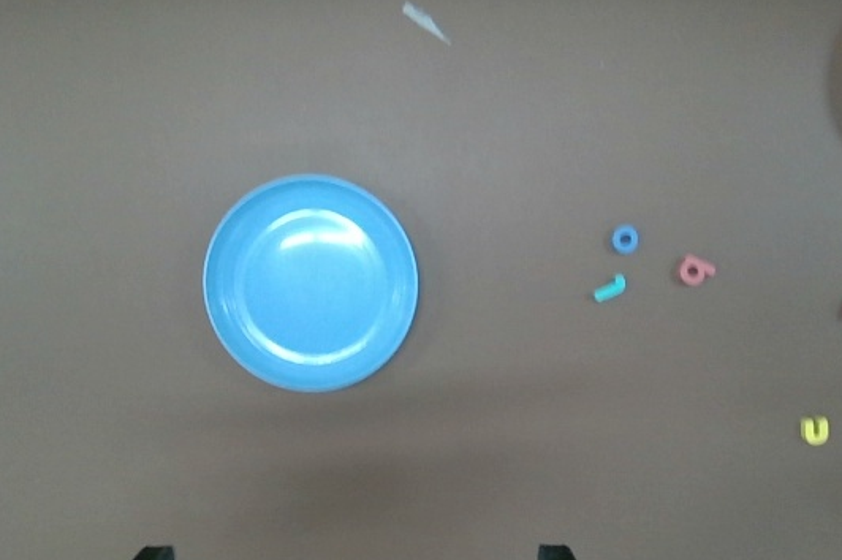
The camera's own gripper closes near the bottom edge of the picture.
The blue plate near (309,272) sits 0.44 meters from the gripper's fingertips.
